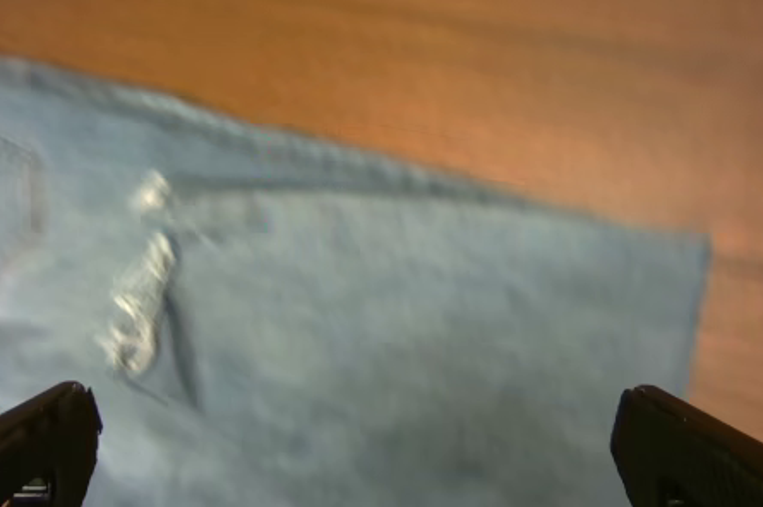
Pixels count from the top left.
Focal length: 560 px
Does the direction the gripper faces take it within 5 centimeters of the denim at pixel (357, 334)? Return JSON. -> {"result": false}
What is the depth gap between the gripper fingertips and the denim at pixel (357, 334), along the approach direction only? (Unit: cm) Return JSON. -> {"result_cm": 18.0}
